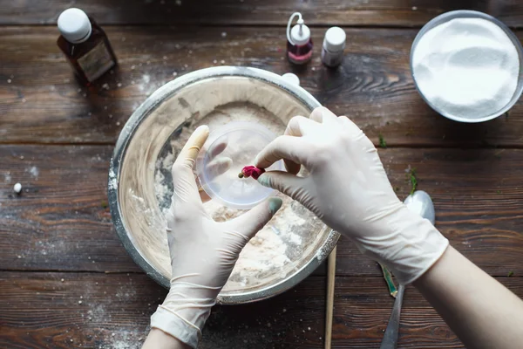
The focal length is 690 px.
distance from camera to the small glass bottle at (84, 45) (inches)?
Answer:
29.6 inches
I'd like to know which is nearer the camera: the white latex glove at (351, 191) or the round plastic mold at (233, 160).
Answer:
the white latex glove
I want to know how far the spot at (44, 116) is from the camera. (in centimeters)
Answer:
78.9 centimeters
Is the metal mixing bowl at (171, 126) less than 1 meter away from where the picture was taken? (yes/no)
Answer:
yes
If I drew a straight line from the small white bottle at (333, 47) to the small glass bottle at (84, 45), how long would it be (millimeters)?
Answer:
270 millimeters
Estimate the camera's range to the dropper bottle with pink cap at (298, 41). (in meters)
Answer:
0.752 meters
